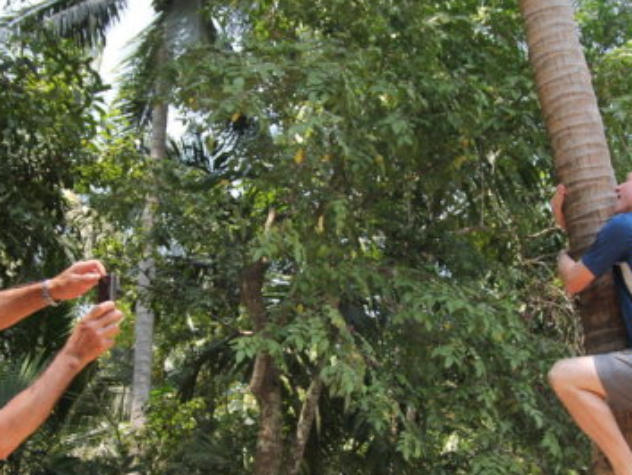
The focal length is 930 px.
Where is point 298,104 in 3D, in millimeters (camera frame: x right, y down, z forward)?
(-123, -914, 6495)

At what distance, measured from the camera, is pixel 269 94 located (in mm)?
6483

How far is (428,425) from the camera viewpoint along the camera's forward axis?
632 cm

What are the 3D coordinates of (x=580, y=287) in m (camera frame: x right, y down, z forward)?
(1.15, 0.22, 3.98)

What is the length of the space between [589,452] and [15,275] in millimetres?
5976

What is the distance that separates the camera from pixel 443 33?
710 centimetres

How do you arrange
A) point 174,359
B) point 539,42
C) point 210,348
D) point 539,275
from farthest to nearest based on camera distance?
point 174,359 → point 210,348 → point 539,275 → point 539,42

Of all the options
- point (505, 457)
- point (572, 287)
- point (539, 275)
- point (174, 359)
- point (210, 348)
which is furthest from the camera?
point (174, 359)

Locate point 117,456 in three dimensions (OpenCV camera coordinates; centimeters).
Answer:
(-233, 257, 1079)

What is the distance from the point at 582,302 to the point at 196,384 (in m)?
6.90

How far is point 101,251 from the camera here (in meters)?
9.45

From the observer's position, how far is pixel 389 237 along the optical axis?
7.61m

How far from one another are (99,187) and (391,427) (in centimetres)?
453

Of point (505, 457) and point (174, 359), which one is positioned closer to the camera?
point (505, 457)

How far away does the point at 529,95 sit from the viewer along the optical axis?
7.07m

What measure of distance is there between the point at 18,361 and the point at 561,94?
22.3 ft

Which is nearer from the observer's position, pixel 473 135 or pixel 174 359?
pixel 473 135

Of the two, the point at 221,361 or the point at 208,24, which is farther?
the point at 208,24

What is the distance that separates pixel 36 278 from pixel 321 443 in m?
3.38

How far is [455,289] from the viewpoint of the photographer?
6.27 m

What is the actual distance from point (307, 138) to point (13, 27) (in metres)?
6.23

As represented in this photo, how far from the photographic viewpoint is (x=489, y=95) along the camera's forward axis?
7.01m

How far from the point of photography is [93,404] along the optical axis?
12.6 m
